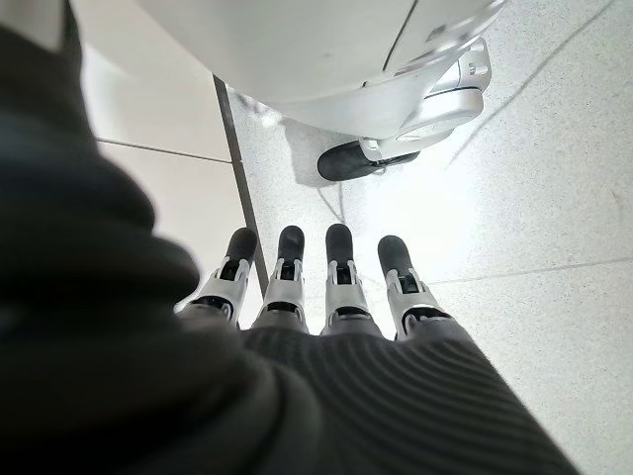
Pick the farther one: point <176, 74> or point <458, 191>. Answer in a sentence. -> When point <176, 74> and point <458, 191> are compared by camera distance, the farther is point <458, 191>.
Of point <483, 132> and point <201, 196>, which lies nearer to the camera? Answer in a sentence. -> Between point <483, 132> and point <201, 196>, the lens is nearest to point <201, 196>.
Can you tell if point <319, 288> is more than 40 cm away from the camera? Yes or no? -> yes
How much is the distance from point <489, 283> to point <201, 196>? Answer in a sentence. -> The Euclidean distance from point <489, 283> to point <201, 196> measures 50 cm.
Point <489, 283> is how far from the camera? Answer in a sentence. -> The distance between the lens and point <489, 283> is 51 cm.
Less than 21 cm from the camera: is that where point <216, 217> is? Yes or no? -> no
